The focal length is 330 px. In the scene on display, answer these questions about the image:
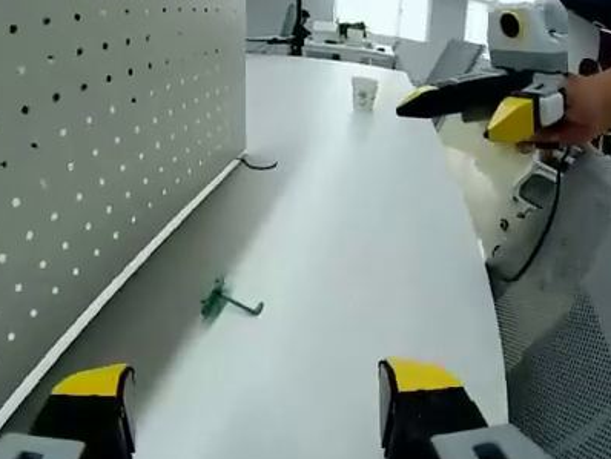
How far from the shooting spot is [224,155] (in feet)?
1.42

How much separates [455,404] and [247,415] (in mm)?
155

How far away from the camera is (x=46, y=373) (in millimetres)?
171

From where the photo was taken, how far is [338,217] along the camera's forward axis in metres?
0.39

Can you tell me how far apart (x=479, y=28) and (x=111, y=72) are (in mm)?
6234

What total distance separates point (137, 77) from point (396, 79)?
1.42 meters

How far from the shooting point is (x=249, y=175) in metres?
0.46

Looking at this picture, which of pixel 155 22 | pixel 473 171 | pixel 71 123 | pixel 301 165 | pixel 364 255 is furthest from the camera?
pixel 473 171

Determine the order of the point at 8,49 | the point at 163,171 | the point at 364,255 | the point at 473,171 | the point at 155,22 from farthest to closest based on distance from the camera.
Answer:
the point at 473,171 → the point at 364,255 → the point at 163,171 → the point at 155,22 → the point at 8,49

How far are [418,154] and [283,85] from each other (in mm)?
601

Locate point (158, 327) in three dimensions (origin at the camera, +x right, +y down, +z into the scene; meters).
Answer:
(-0.115, 0.081, 0.234)

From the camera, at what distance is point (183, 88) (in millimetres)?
291

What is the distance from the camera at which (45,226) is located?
165 mm

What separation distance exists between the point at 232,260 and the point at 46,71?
0.765 feet

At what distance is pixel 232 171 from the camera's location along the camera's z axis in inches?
18.21

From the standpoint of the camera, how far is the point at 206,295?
269 mm

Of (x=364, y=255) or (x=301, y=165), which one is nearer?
(x=364, y=255)

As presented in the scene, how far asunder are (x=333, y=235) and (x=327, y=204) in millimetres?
64

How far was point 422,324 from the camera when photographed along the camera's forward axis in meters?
0.27

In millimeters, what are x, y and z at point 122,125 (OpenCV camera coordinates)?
(-144, -83, 219)

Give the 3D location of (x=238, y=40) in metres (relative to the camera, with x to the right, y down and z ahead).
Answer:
(-0.082, -0.255, 0.379)

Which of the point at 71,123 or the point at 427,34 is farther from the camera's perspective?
the point at 427,34

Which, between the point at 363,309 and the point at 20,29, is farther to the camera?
the point at 363,309
